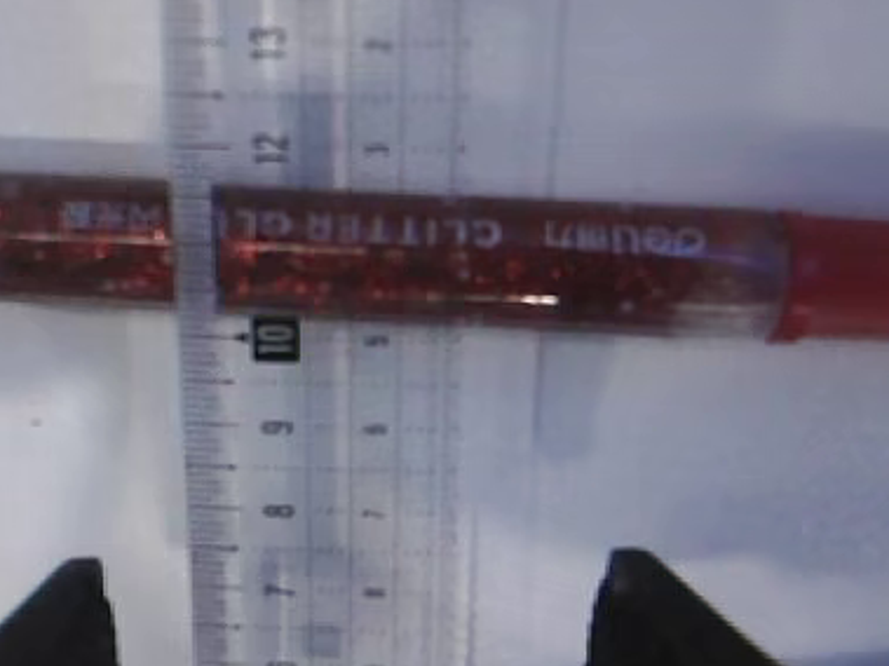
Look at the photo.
**To group a napkin with the red glitter glue pen at (57, 238), which side of the photo, right or left, should it be placed on?**
left

**To centre the red glitter glue pen at (57, 238) in the photo, should the red glitter glue pen at (57, 238) be slid right or left, as seen from the camera?**
right

